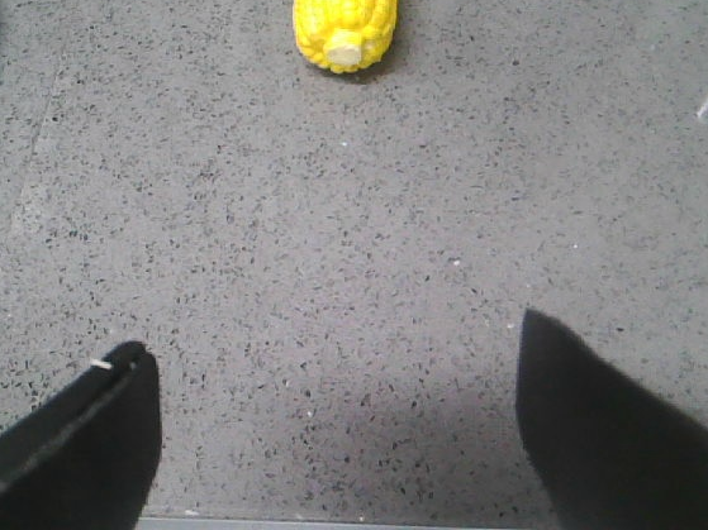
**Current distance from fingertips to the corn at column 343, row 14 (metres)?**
Distance is 0.210 m.

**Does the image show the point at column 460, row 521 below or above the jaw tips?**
In the image, the point at column 460, row 521 is below the jaw tips.

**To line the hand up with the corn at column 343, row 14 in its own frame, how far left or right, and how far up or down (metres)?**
Go 0.002 m right and 0.055 m up.

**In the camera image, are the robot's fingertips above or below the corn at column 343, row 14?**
The robot's fingertips appear below the corn at column 343, row 14 in the camera image.

